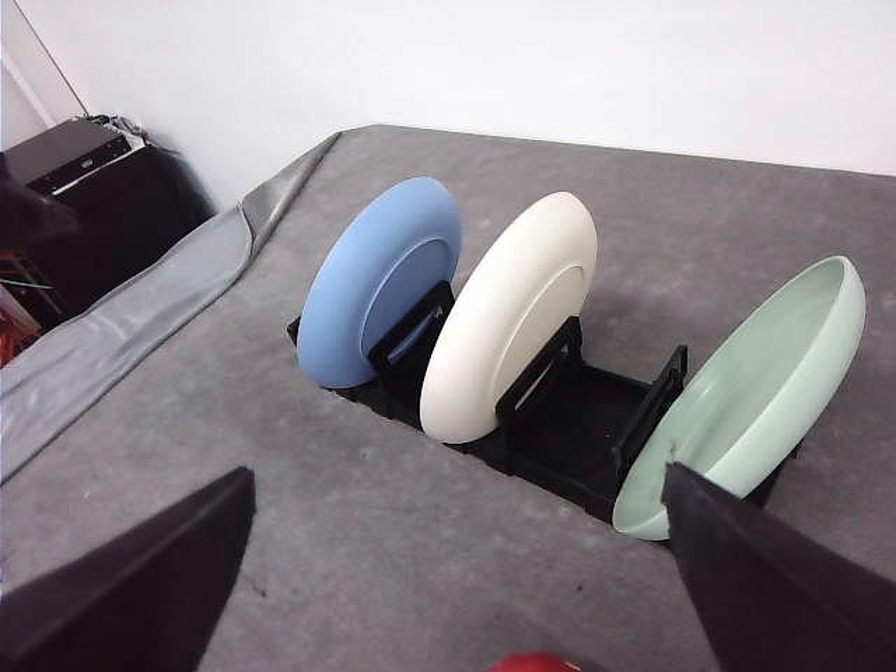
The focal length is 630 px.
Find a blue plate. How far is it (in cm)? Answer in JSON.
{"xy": [399, 245], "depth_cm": 47.7}
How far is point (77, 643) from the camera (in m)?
0.074
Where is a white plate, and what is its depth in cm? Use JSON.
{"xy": [529, 280], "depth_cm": 39.1}
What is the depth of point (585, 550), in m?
0.428
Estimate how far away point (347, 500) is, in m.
0.509
